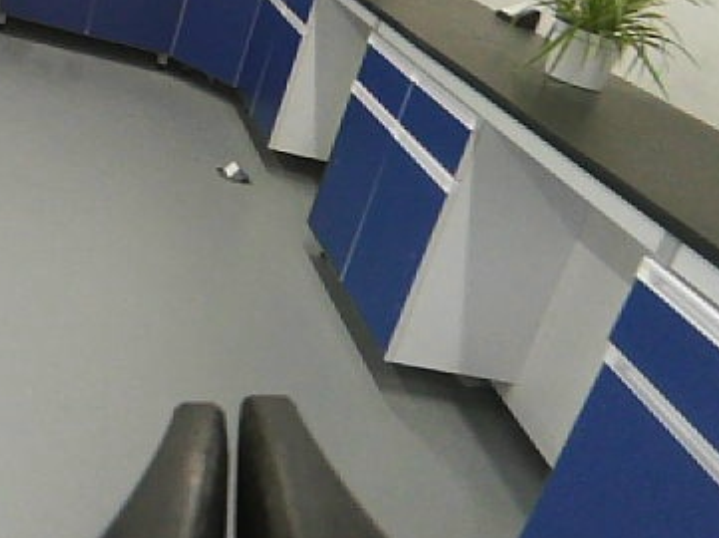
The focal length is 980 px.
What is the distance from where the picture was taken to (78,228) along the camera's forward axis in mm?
2519

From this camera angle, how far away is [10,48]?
12.837 ft

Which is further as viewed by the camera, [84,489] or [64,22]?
[64,22]

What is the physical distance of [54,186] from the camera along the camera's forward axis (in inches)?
107.28

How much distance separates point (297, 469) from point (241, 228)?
2.818 metres

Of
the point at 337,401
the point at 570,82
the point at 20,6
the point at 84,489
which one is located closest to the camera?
the point at 84,489

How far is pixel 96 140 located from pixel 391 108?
3.994 ft

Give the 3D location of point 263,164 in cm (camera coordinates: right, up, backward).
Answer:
(-33.8, 37.5, -349.9)

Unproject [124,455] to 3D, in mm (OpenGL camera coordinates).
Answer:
(-404, -323, -1681)

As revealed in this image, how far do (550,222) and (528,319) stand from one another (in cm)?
23.2

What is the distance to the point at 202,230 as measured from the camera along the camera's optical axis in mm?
2756

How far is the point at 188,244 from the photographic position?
103.47 inches

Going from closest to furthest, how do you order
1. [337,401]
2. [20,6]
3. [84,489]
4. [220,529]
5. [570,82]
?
1. [220,529]
2. [84,489]
3. [337,401]
4. [570,82]
5. [20,6]

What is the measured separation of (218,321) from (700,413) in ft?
3.971

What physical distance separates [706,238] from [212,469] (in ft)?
4.481

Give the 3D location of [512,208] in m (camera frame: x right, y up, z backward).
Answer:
(0.320, 0.129, -2.123)

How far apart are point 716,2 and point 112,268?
165.6cm

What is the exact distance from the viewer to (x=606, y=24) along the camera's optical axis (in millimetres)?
2158

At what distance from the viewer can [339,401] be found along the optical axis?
2109mm

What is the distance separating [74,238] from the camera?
246.3 centimetres

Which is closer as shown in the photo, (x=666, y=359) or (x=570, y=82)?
(x=666, y=359)

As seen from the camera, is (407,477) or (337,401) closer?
(407,477)

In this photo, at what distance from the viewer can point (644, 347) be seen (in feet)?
4.700
